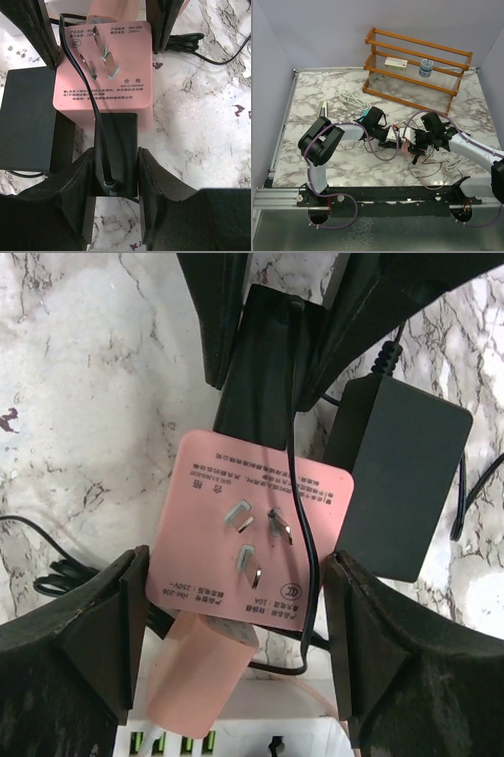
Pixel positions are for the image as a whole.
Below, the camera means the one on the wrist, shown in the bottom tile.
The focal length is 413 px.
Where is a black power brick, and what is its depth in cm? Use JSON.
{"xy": [398, 479], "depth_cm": 15.3}
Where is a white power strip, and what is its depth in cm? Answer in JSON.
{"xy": [234, 738], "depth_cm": 18.5}
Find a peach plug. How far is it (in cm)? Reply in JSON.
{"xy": [202, 673], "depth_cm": 14.9}
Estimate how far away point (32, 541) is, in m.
0.18
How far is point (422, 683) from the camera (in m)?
0.06
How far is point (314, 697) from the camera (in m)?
0.21
